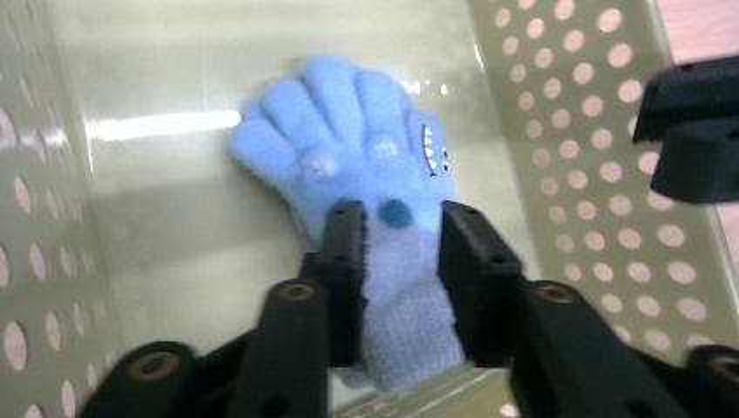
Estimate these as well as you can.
[request] Hey, which is nearer the camera, pixel (117, 345) or pixel (44, 211)?
[reply] pixel (44, 211)
[request] If you stretched a string from pixel (44, 211) straight to pixel (279, 373), how long would it be? Answer in cm.
[reply] about 8.2 cm
[request] distance pixel (635, 283) and pixel (579, 119)
Answer in cm.
[reply] about 7.7 cm
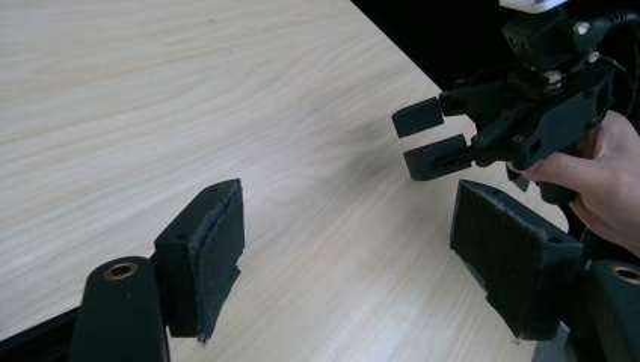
[request] Hey, which is nearer the camera, pixel (550, 169) or pixel (98, 80)?
[reply] pixel (550, 169)
[request] If you stretched a string from pixel (221, 142) straight to pixel (98, 80), how long would it be? Answer in cm.
[reply] about 10.1 cm
[request] distance pixel (196, 50) and pixel (527, 33)
Answer in cm.
[reply] about 26.9 cm
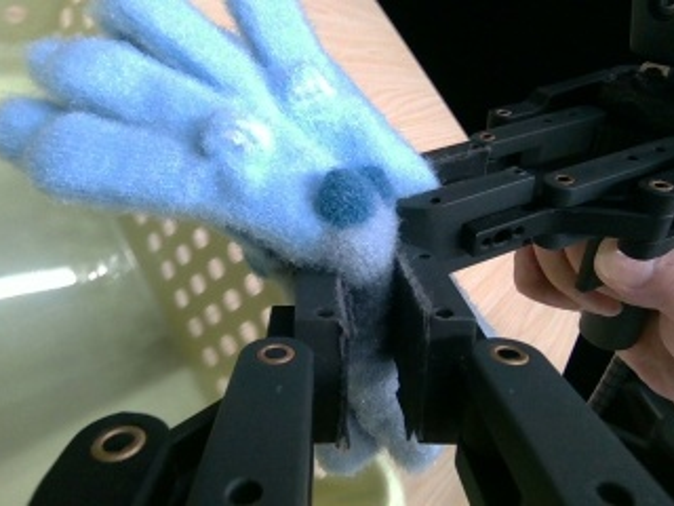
[request] Hey, which is nearer the camera, pixel (651, 334) or pixel (335, 192)?
[reply] pixel (335, 192)
[request] If you stretched a string from pixel (666, 129) straight to pixel (335, 192), how long would it be? Answer in cm.
[reply] about 11.4 cm
[request] distance pixel (554, 262) and pixel (112, 249)
Answer in cm.
[reply] about 20.3 cm
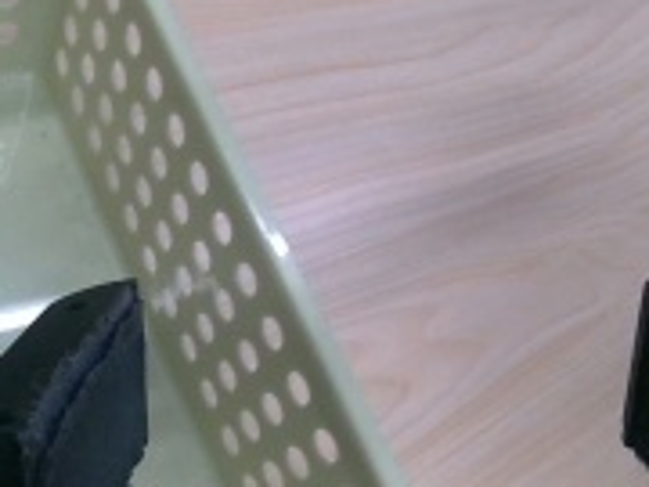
[request] Hey, which is nearer the camera, pixel (9, 48) or pixel (412, 95)?
[reply] pixel (9, 48)
[request] If you stretched a string from pixel (607, 146) straight to pixel (37, 88), how long would it be? Answer in cm.
[reply] about 27.2 cm
[request] distance pixel (412, 95) and pixel (174, 308)
Answer in cm.
[reply] about 17.2 cm
